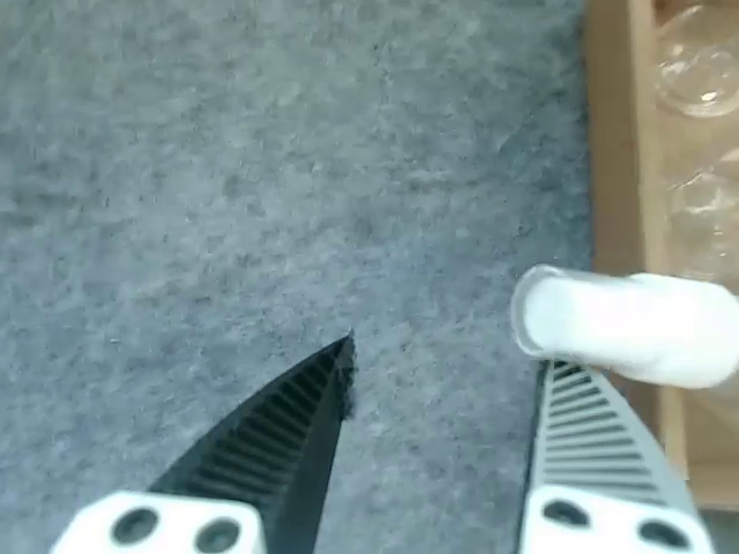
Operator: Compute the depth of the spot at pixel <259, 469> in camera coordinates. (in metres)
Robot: 0.090 m.
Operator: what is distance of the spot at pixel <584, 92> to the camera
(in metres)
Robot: 0.172 m.
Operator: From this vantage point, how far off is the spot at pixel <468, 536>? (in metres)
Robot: 0.154 m.
